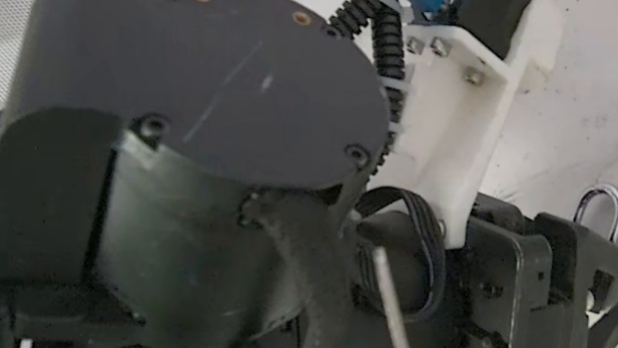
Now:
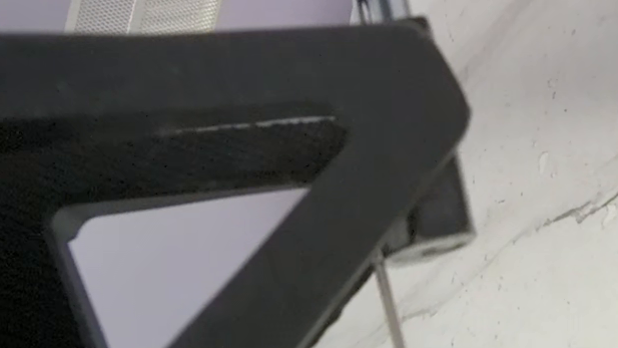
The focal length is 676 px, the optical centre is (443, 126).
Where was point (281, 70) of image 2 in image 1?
moved
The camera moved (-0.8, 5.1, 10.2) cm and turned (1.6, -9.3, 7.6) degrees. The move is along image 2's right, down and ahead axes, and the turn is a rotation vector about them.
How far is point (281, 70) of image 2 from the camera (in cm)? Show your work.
Same point in image 1: it moved, so can't triangulate
Estimated depth ≈ 7.9 cm
